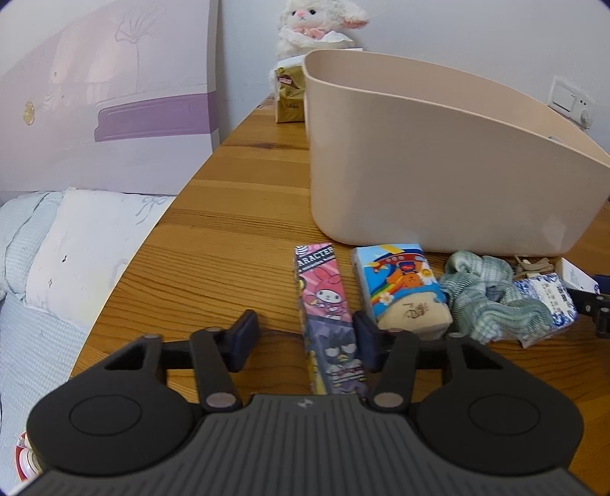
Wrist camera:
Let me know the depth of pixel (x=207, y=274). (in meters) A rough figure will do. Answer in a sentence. The z-distance from the camera to pixel (x=207, y=274) is 0.20 m.
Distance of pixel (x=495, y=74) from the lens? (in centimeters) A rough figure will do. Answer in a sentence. The distance from the camera to pixel (x=495, y=74) is 45 cm.
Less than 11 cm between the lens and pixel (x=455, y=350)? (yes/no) Yes
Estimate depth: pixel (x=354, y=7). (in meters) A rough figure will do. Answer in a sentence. The distance between the lens and pixel (x=354, y=7) is 0.37 m.
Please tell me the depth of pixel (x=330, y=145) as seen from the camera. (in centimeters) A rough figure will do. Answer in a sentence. Looking through the camera, pixel (x=330, y=145) is about 15 cm away.
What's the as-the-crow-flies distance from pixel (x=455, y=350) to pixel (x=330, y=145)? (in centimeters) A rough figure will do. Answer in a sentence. In the real scene, pixel (x=455, y=350) and pixel (x=330, y=145) are separated by 12 cm, point to point.
